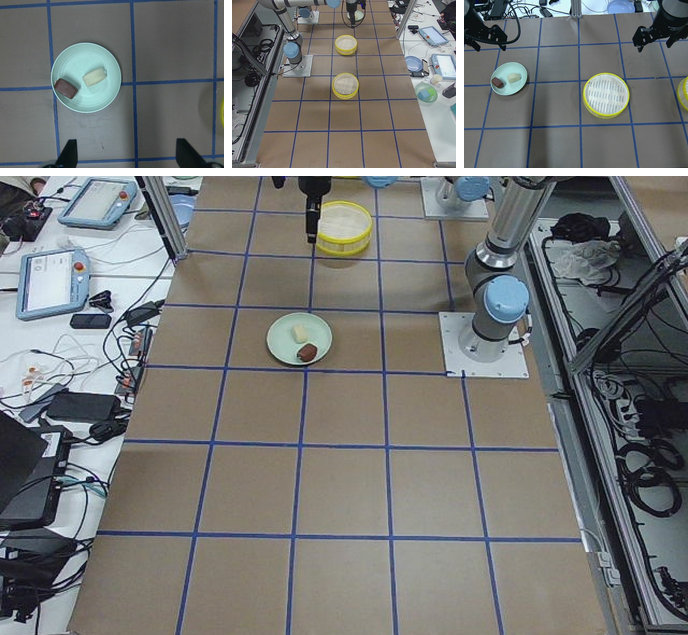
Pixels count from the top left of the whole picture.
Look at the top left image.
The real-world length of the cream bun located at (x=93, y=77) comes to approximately 7 centimetres.
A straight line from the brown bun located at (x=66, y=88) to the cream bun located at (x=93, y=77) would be 8 centimetres long.
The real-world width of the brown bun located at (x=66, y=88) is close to 4 centimetres.
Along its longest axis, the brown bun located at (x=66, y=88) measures 6 centimetres.
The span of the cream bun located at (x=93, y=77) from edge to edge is 4 centimetres.
